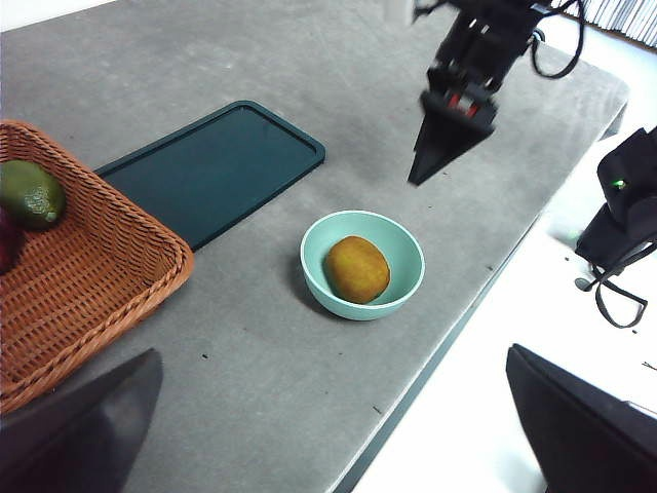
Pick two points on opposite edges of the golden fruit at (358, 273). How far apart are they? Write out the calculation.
Physical size ≈ 6.9 cm
Edges: (338, 241), (374, 299)
Size in the image = √((374 − 338)² + (299 − 241)²) = 68 px
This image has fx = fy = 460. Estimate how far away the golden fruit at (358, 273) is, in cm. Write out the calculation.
Distance from the camera = focal length × physical size ÷ size in the image = 460 × 6.9 ÷ 68 = 46.7 cm
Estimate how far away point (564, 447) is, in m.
0.096
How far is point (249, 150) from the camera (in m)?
0.599
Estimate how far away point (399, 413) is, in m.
0.409
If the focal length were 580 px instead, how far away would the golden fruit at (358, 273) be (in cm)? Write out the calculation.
Distance from the camera = focal length × physical size ÷ size in the image = 580 × 6.9 ÷ 68 = 58.9 cm
